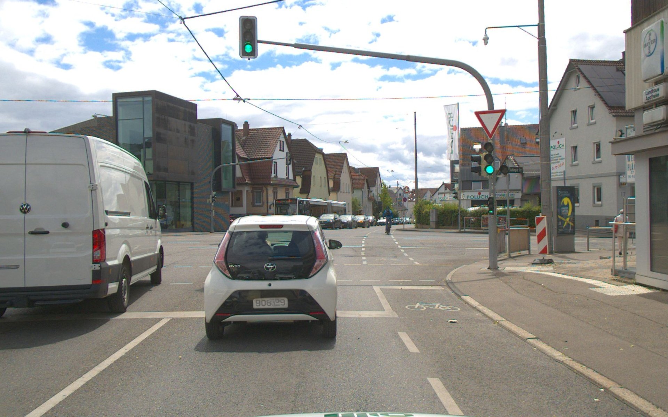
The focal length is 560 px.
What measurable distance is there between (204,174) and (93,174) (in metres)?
41.4

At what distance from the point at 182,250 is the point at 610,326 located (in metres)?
17.6

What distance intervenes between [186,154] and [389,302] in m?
37.0

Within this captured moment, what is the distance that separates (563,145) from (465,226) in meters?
11.8

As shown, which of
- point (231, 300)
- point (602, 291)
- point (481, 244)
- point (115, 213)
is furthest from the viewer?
point (481, 244)

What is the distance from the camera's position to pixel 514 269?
14.4 m

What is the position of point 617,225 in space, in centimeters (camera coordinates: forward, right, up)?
(1117, 552, -38)

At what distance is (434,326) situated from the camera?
25.4 ft

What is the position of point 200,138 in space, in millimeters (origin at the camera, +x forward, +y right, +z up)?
(47477, -11771, 5386)

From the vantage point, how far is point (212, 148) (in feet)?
162

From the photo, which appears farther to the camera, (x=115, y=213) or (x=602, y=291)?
(x=602, y=291)

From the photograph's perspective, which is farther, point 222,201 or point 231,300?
point 222,201

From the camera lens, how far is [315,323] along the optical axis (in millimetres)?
6370

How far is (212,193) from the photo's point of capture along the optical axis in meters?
46.0

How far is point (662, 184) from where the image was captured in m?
9.65

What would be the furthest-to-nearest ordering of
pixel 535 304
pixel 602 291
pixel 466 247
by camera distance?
1. pixel 466 247
2. pixel 602 291
3. pixel 535 304

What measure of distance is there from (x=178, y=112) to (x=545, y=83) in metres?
29.7

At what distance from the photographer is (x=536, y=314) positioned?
27.3ft

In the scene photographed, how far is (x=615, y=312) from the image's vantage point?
808 centimetres

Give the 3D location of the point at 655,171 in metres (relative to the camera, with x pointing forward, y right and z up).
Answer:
(9.93, 5.59, 0.57)

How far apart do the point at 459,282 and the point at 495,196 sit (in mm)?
42712

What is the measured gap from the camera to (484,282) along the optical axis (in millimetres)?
11867

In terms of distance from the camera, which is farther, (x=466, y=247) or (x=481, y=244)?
(x=481, y=244)
